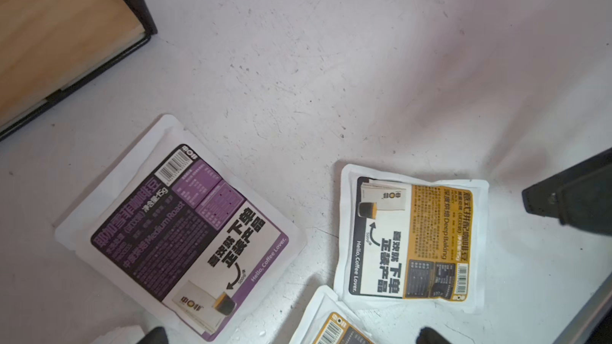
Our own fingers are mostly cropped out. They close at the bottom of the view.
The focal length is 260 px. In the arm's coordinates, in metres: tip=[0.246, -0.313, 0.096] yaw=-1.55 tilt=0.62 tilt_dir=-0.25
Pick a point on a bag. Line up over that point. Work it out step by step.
Bag: pixel (412, 240)
Where the gripper would land: (268, 292)
Error right in the image ≈ 0.104 m
Error up in the image ≈ 0.032 m
Image right, in the arm's axes = (cos(yaw), sin(yaw)) = (cos(-1.55), sin(-1.55)) = (0.021, -1.000)
Image up, in the arm's axes = (-sin(yaw), cos(yaw)) = (1.000, 0.021)
Move = error right × image right + error up × image up = 0.104 × (0.021, -1.000) + 0.032 × (1.000, 0.021) = (0.034, -0.103) m
Target = tip + move = (0.246, -0.313) + (0.034, -0.103) = (0.280, -0.416) m
Length of the move = √(0.034² + (-0.103)²) = 0.108 m
Lined up already (within 0.02 m)? 0.108 ≥ 0.02, so no
